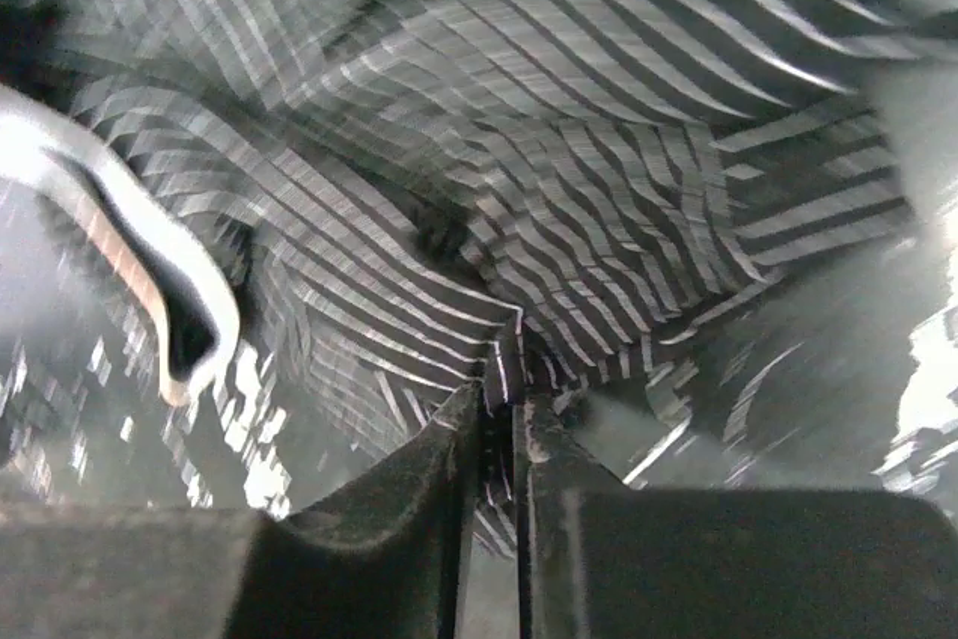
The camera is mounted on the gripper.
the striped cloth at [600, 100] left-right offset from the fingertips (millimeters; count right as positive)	22
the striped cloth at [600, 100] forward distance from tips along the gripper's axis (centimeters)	2.9
